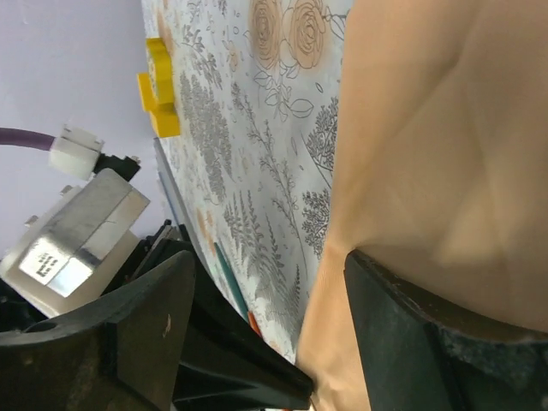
which is deeper point (515, 284) or point (81, 204)
Answer:
point (81, 204)
which is deeper point (537, 178) or point (287, 80)
Answer:
point (287, 80)
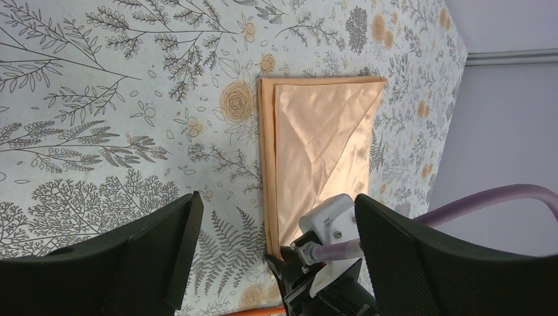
which is deeper point (267, 145) or point (141, 51)
Answer:
point (267, 145)
which is deeper point (372, 151) or point (238, 237)
Answer:
point (372, 151)
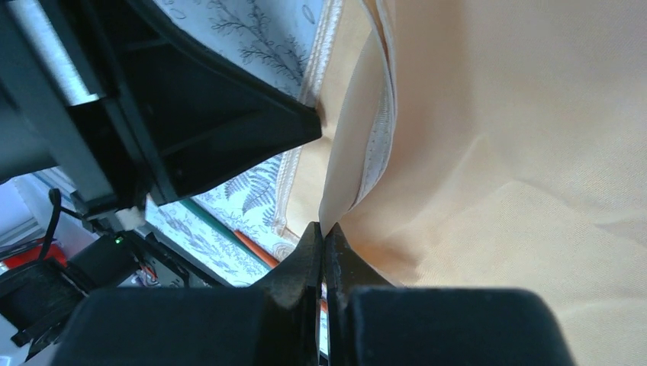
which is deeper point (141, 174) or point (575, 318)
Answer:
point (575, 318)
which is deeper point (539, 279) or point (53, 161)
Answer:
point (539, 279)
